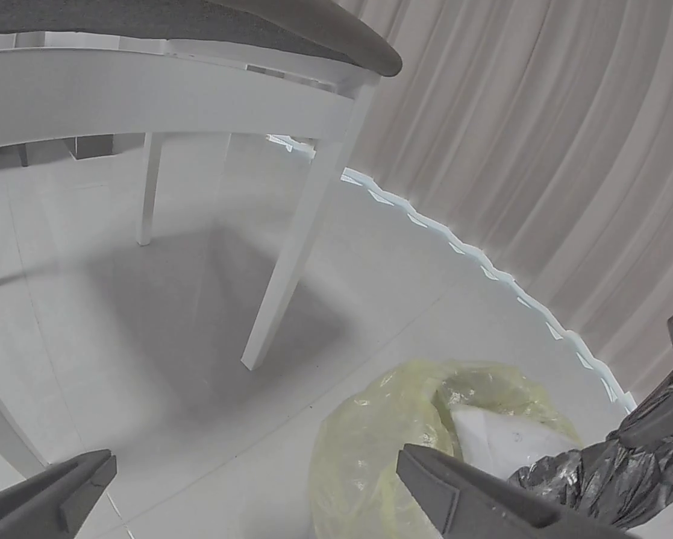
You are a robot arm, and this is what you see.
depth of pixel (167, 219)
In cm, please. About 69.4 cm from the camera.
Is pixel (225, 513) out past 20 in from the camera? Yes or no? no
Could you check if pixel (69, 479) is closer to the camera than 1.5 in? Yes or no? no
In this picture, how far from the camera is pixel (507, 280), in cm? The depth is 135.8 cm.
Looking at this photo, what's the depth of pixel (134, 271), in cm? That's 51.2 cm.
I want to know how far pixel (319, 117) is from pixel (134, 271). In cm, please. Approximately 47.2 cm.
